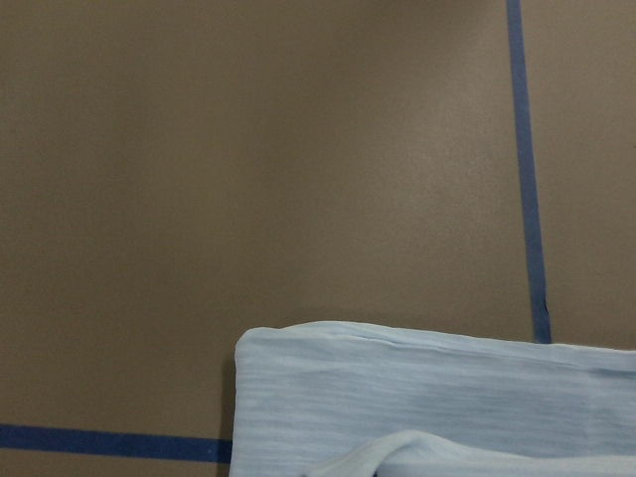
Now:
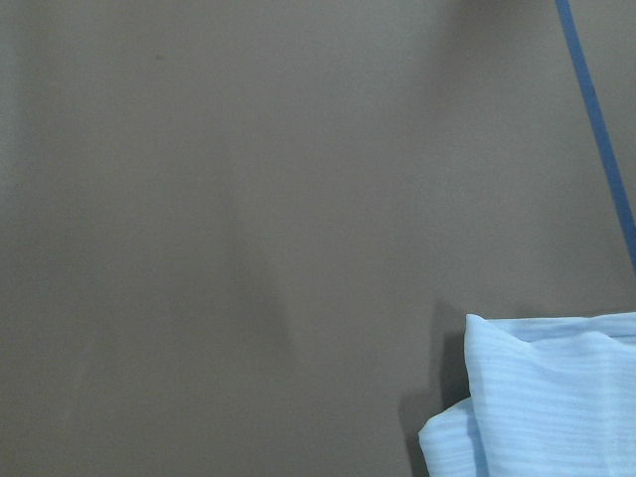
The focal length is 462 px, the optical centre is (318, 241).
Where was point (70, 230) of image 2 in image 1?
out of view
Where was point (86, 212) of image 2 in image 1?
out of view
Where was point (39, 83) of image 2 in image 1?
out of view
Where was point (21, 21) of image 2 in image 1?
out of view
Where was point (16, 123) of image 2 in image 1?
out of view
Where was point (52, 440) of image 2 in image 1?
out of view
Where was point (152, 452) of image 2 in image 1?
out of view
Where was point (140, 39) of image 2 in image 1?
out of view
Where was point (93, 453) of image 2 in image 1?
out of view
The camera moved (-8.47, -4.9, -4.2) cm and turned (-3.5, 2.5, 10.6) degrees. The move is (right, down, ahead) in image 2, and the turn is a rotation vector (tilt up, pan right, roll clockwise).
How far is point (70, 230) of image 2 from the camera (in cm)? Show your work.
Same point in image 1: out of view, so can't triangulate
Depth ≈ 25.7 cm
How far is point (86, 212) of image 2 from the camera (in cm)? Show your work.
Same point in image 1: out of view, so can't triangulate
Depth ≈ 26.0 cm
